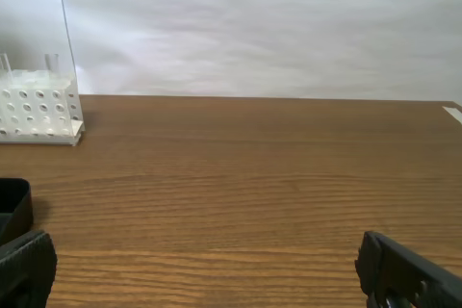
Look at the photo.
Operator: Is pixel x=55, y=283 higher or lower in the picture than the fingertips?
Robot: lower
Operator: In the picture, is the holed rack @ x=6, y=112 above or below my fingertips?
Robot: above
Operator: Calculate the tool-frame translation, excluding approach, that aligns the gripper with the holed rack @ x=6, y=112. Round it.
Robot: 28 cm left; 8 cm down
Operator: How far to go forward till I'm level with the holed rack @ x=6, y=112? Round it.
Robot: 32 cm
